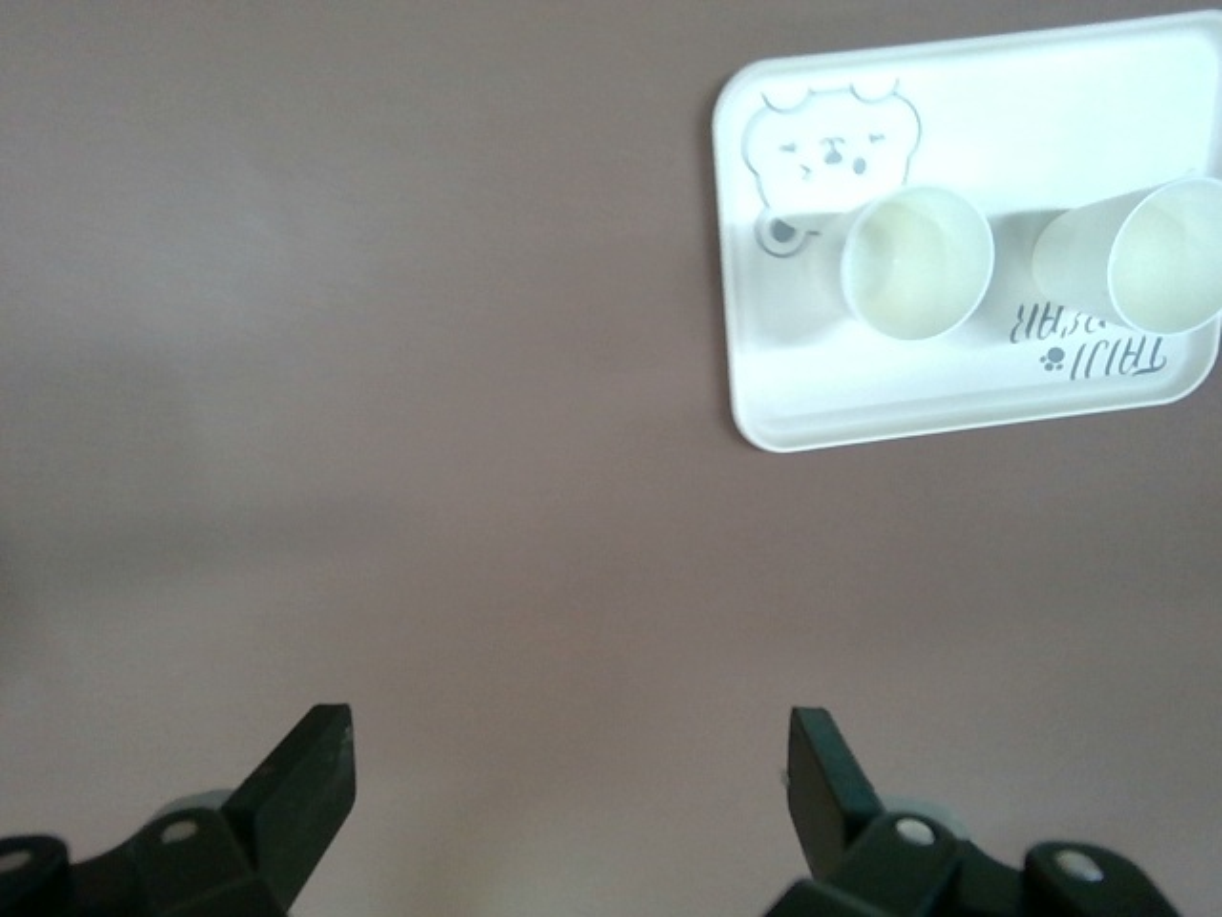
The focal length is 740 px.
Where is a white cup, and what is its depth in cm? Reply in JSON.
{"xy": [919, 243], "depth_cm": 43.8}
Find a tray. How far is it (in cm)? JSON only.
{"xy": [1033, 123], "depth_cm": 42.3}
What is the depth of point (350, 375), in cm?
44.4
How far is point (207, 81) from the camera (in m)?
0.40
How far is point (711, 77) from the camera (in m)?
0.41
